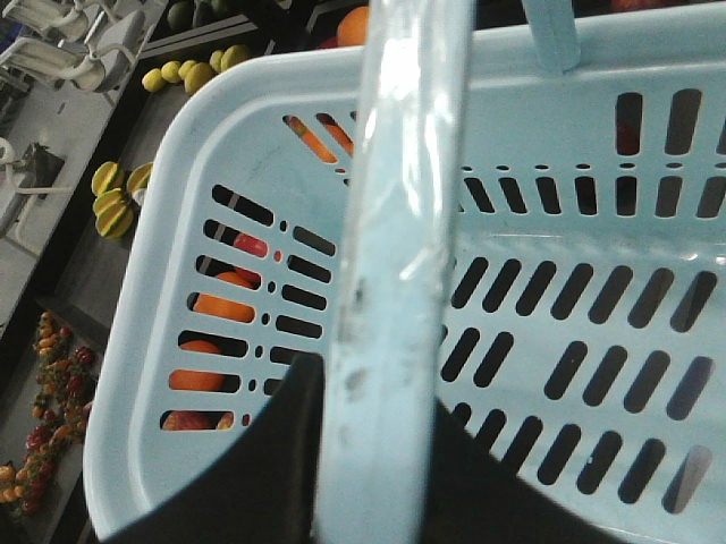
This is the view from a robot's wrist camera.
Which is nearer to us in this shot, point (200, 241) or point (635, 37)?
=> Point (635, 37) is closest.
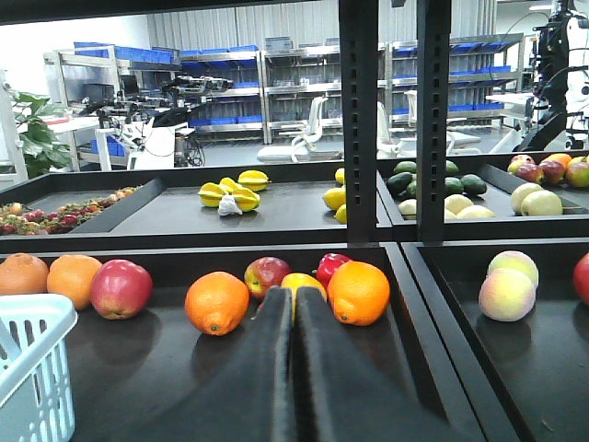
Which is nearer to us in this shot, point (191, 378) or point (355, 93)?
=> Point (191, 378) is closest.
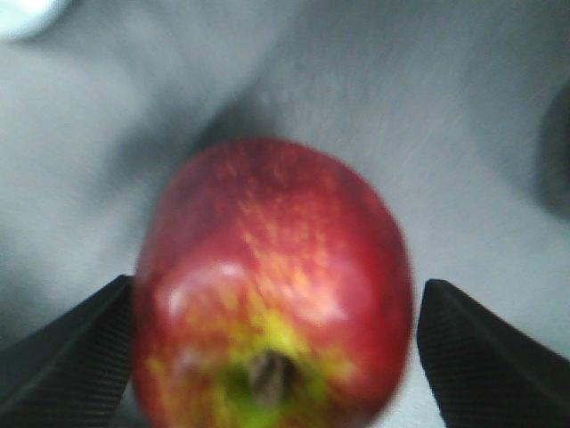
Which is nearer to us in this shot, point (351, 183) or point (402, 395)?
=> Point (351, 183) is closest.
